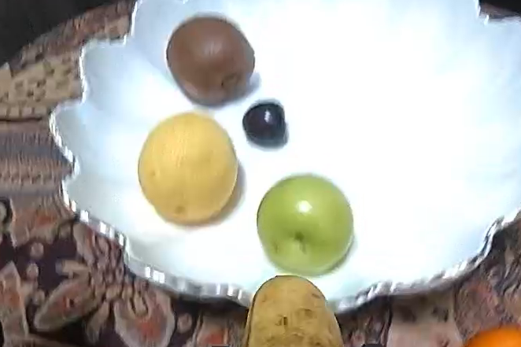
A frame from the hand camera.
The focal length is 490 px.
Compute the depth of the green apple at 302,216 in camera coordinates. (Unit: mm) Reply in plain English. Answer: From the viewpoint of this photo, the green apple at 302,216 is 223 millimetres away.
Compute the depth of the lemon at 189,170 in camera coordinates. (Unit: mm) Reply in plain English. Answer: From the viewpoint of this photo, the lemon at 189,170 is 238 millimetres away.
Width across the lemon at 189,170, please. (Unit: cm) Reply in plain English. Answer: The real width of the lemon at 189,170 is roughly 5.1 centimetres.
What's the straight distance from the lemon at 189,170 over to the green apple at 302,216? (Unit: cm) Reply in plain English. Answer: The straight-line distance between the lemon at 189,170 and the green apple at 302,216 is 6.3 centimetres.
